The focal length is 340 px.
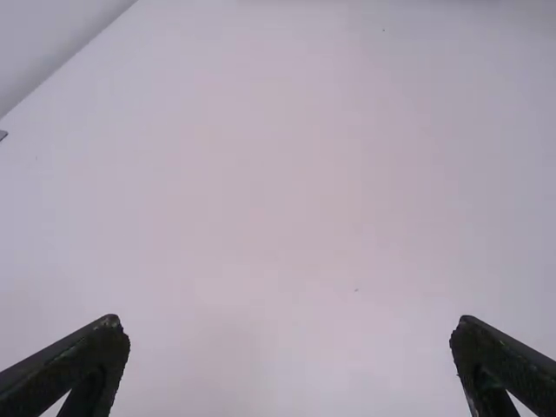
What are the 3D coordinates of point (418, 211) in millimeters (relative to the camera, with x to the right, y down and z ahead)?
(91, 0, 231)

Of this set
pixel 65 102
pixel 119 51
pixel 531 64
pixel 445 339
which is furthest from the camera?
pixel 119 51

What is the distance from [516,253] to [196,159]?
0.788 feet

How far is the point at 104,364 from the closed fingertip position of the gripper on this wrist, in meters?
0.047

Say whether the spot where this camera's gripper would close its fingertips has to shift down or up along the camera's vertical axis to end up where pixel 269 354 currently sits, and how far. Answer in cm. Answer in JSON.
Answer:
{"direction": "down", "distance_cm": 4.4}

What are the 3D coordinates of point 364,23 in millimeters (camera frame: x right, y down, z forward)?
(92, -219, 392)

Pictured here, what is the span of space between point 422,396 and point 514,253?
0.347 feet

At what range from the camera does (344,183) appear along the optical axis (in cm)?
25.2

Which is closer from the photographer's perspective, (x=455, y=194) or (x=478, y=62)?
(x=455, y=194)

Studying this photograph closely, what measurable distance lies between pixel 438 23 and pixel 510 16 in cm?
7.6

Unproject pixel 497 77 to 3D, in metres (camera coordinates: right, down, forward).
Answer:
(0.194, -0.123, 0.307)

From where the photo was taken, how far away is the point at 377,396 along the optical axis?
0.168 m

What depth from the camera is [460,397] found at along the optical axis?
0.164 metres

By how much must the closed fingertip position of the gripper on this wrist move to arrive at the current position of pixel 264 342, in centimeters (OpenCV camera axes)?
(-1.2, 3.9, 9.5)

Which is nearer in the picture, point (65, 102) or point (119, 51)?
point (65, 102)

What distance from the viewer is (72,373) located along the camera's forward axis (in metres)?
0.072

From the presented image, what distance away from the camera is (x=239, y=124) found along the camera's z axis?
1.005ft

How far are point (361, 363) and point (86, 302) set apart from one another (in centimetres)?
17.4

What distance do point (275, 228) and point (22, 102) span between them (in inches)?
13.63

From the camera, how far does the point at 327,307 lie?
0.198 meters

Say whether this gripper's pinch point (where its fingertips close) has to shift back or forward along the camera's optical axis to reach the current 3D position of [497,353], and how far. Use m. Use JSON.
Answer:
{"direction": "back", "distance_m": 0.020}

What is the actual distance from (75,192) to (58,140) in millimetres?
83

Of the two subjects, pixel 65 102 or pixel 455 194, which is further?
pixel 65 102

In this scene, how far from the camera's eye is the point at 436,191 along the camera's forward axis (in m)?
0.239

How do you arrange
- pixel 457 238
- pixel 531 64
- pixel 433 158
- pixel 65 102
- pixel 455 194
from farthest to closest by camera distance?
pixel 65 102
pixel 531 64
pixel 433 158
pixel 455 194
pixel 457 238

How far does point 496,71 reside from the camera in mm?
313

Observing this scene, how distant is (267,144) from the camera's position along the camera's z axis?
0.941 feet
